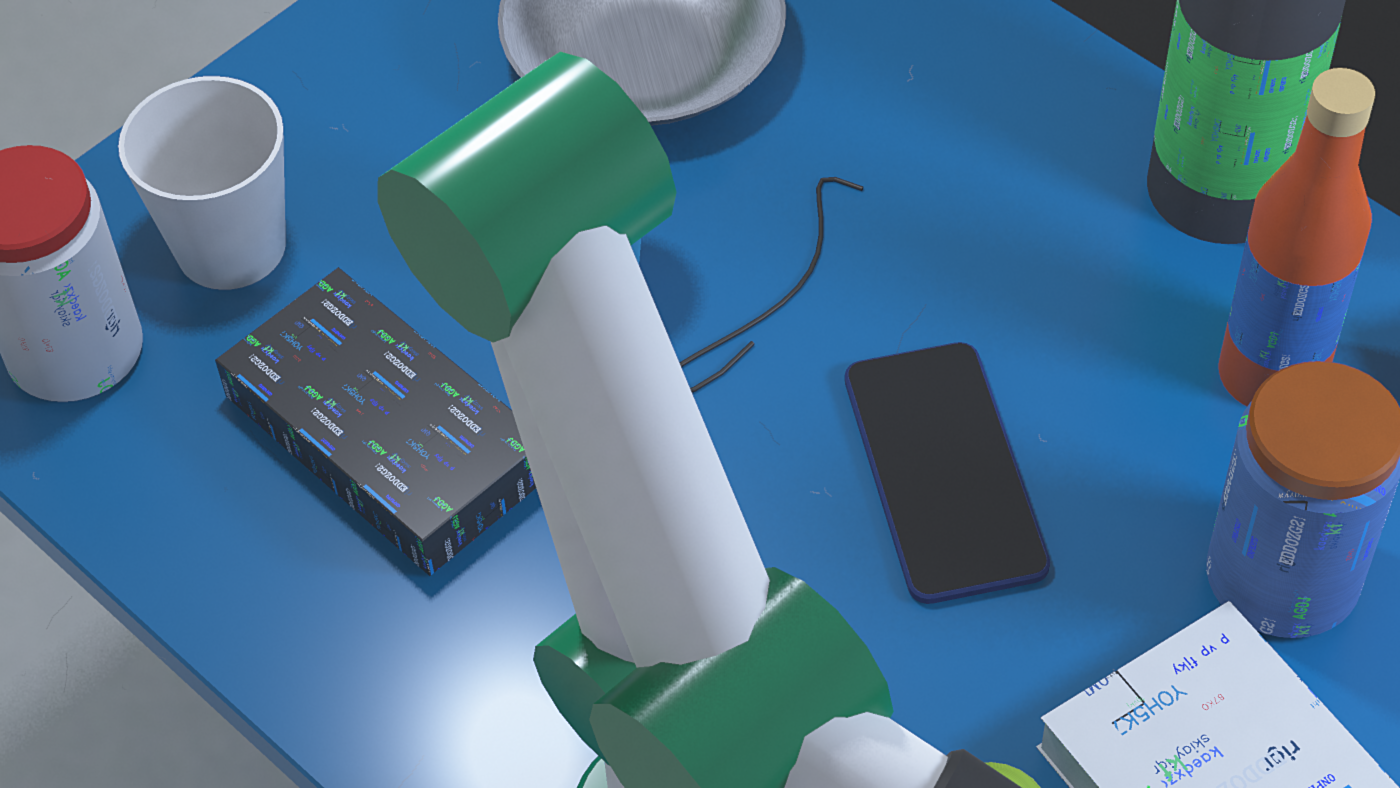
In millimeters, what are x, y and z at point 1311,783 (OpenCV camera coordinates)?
(299, 190, 1276)

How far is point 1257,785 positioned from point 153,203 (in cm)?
66.9

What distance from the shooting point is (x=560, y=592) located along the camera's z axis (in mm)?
1389

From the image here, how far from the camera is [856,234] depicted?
152.6 centimetres

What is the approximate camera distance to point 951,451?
1.425 m

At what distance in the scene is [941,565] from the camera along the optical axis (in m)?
1.383

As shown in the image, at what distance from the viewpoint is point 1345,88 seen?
127.4 centimetres

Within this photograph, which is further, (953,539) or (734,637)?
(953,539)

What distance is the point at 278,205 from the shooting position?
58.46 inches

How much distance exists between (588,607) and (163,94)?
1.740 ft

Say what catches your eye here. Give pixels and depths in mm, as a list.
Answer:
- bottle (1302,243): 1328 mm
- box (381,419): 1414 mm

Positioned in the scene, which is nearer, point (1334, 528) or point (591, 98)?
point (591, 98)

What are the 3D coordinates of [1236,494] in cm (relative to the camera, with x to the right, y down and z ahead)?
(26.7, 5.0, 129.8)

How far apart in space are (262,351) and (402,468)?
11.5 cm

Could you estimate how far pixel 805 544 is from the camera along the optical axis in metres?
1.403

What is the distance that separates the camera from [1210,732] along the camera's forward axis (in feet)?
4.246

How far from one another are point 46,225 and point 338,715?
11.74 inches

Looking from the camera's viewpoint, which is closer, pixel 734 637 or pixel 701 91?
pixel 734 637
